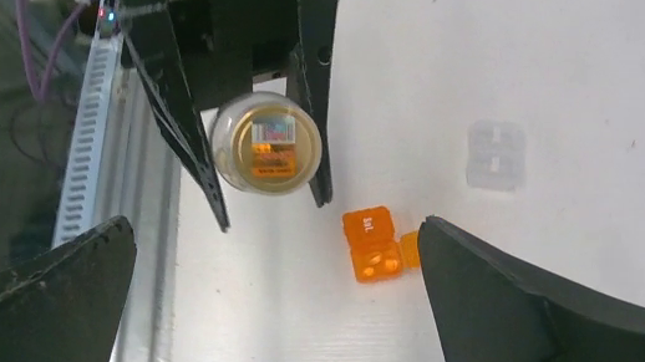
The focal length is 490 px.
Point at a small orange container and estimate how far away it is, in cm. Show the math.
Position in the image: (374, 245)
Endpoints: (365, 209), (380, 277)
Span in pixels = √((380 − 365)² + (277 − 209)²) = 70 px
Physical span ≈ 5.7 cm
Depth = focal length × physical span / span in pixels = 490 × 5.7 / 70 = 39.9 cm
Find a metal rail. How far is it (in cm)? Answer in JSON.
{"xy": [94, 156], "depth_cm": 51.0}
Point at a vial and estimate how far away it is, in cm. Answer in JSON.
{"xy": [265, 143], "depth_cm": 20.3}
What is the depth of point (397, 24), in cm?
51.8
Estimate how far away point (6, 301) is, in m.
0.083
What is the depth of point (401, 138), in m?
0.458
